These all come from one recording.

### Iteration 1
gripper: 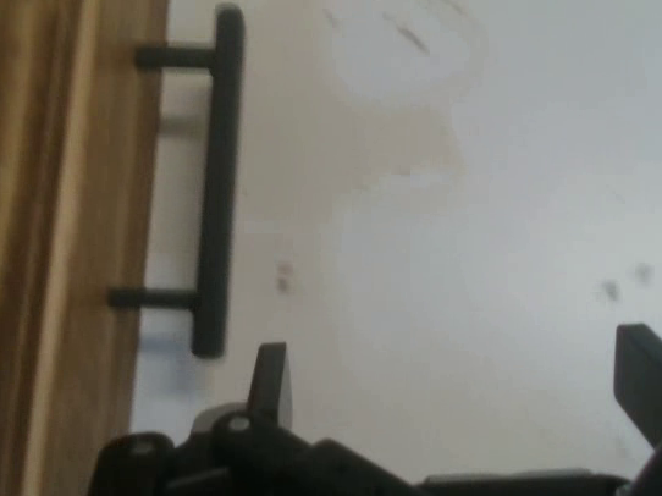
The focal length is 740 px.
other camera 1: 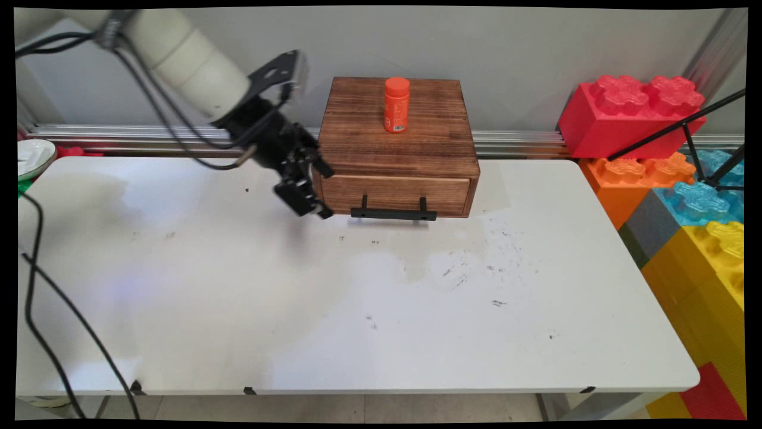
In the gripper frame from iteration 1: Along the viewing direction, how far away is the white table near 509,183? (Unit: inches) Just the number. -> 16.5

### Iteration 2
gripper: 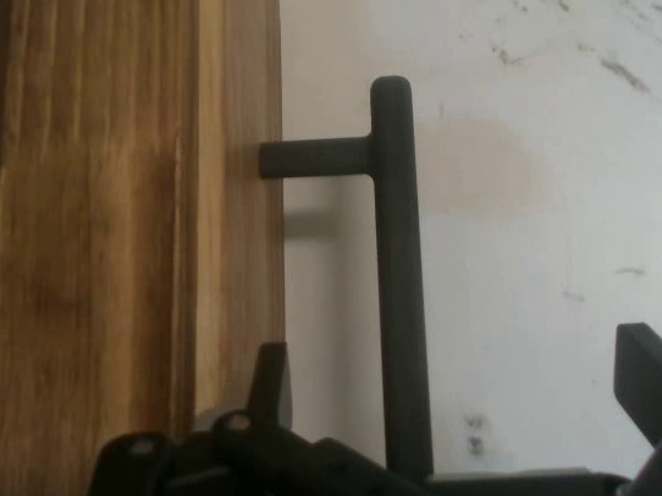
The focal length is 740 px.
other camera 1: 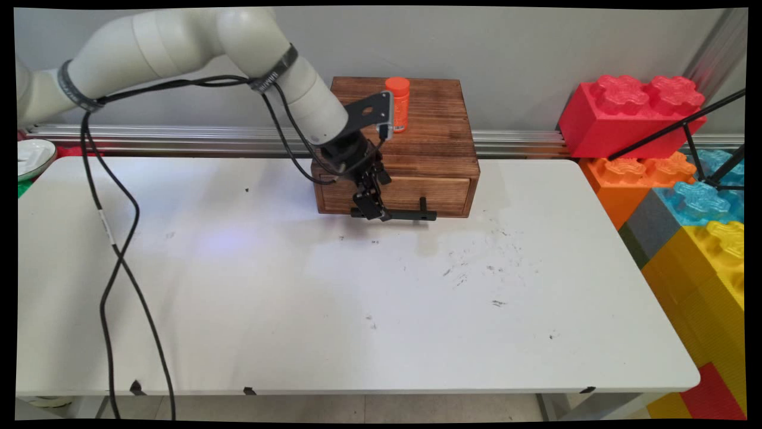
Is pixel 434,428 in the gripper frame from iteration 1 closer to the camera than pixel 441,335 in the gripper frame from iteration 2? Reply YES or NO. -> NO
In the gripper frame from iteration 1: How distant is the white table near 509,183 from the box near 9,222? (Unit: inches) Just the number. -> 10.4
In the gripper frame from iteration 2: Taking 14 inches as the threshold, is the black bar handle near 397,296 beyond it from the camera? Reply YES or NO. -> NO
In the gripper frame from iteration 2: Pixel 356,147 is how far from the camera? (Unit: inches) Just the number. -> 10.1
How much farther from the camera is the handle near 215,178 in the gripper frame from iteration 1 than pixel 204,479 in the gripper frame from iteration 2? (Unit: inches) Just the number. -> 9.1
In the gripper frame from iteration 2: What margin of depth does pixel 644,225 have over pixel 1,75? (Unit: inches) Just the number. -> 4.2
